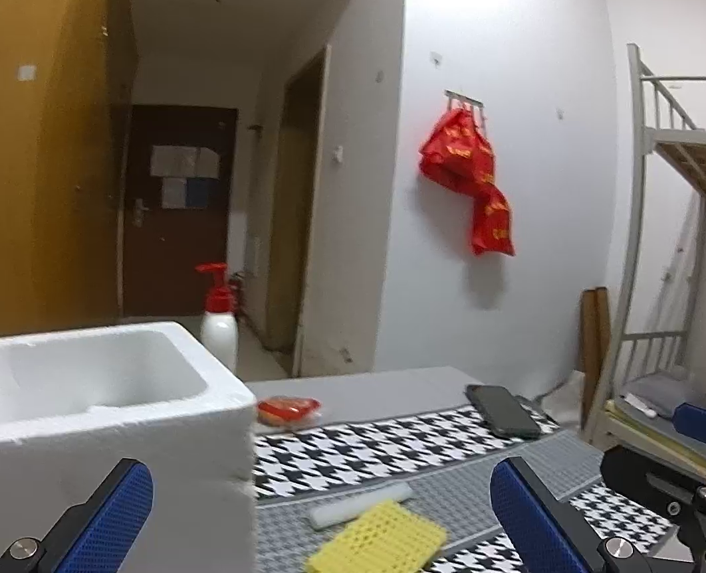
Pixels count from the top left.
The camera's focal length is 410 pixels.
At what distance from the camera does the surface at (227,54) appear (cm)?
335.4 cm
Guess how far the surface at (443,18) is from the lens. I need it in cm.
145.0 cm
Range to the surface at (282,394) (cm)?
57.4 cm
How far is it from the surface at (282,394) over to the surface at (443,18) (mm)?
1660 mm
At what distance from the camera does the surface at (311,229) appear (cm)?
225.1 cm
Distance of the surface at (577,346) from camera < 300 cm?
yes
